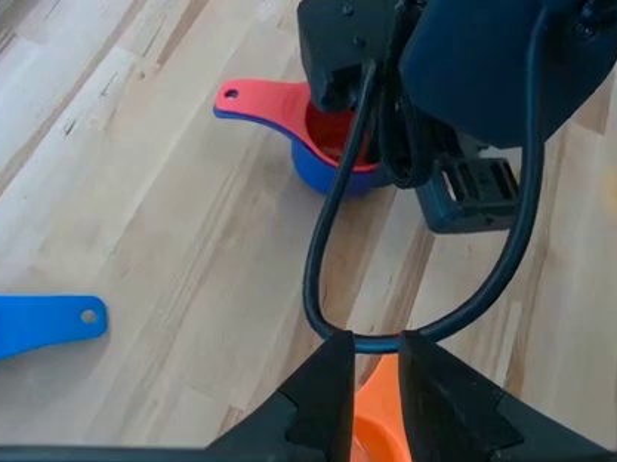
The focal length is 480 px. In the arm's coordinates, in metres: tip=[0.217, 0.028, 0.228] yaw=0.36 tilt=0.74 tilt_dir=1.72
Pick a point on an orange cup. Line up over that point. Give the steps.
Orange cup: at (370, 459)
Spot straight below the gripper: (289, 423)
Offset right in the image ≈ 0.051 m
Offset up in the image ≈ -0.023 m
Image right, in the arm's axes = (cos(yaw), sin(yaw)) = (cos(0.36), sin(0.36)) = (0.936, 0.352)
Image up, in the arm's axes = (-sin(yaw), cos(yaw)) = (-0.352, 0.936)
Move = offset right × image right + offset up × image up = 0.051 × (0.936, 0.352) + (-0.023) × (-0.352, 0.936) = (0.056, -0.004) m
New position = tip + move = (0.217, 0.028) + (0.056, -0.004) = (0.273, 0.024) m
Distance to move = √(0.056² + (-0.004)²) = 0.056 m
Already lined up (within 0.02 m)? 0.056 ≥ 0.02, so no
